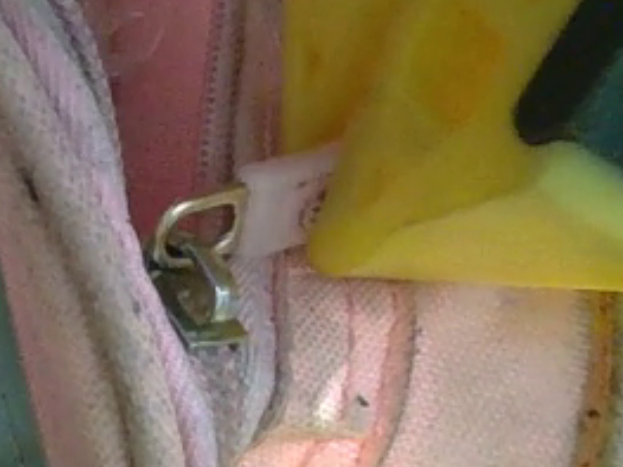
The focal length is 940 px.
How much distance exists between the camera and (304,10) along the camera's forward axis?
10.4 cm

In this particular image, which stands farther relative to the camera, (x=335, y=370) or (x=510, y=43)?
(x=335, y=370)

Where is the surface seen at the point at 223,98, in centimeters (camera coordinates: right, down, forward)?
(-1.1, -1.6, 11.4)

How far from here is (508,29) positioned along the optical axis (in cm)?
7.5

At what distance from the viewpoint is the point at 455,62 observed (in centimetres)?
8.3

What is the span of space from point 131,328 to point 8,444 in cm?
3.4

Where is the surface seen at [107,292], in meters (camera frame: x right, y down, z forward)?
(-0.017, 0.005, 0.078)

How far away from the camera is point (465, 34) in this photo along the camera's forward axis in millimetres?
81

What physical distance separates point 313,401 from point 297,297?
11 mm

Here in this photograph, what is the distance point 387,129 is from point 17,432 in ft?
0.172

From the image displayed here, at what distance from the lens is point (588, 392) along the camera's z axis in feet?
0.376

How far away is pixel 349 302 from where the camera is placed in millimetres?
106

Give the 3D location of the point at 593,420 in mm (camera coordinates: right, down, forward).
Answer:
(31, 21, 113)

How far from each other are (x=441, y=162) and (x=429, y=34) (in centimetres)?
1.1

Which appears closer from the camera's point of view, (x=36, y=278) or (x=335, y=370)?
(x=36, y=278)

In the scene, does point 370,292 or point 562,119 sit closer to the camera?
point 562,119

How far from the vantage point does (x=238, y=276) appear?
97 mm

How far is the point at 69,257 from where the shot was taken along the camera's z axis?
0.257 feet

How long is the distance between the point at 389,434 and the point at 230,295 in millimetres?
28

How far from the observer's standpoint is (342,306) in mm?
105
